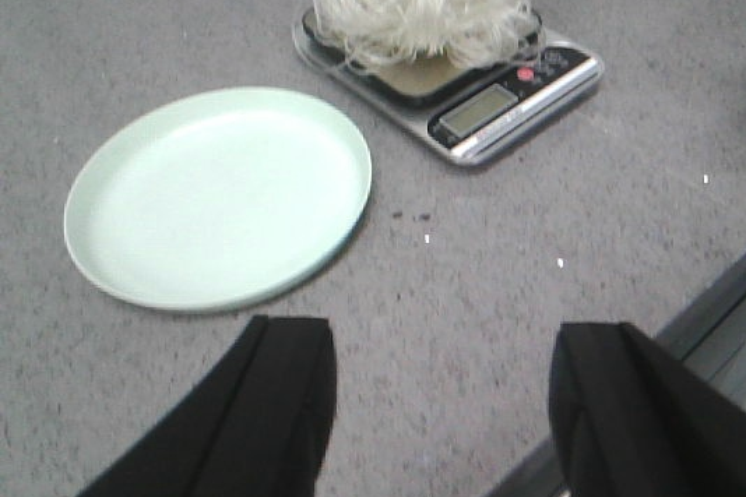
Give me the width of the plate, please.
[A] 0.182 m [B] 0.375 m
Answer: A
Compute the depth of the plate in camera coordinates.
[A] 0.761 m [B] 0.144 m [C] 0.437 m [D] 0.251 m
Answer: C
